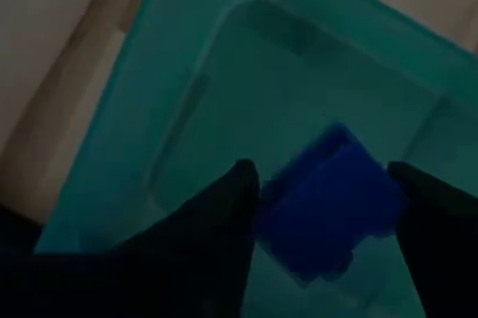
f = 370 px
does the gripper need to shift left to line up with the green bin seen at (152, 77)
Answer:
Yes
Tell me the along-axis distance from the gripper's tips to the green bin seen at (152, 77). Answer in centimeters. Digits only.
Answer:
6.4
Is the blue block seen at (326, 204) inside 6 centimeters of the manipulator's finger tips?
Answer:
Yes
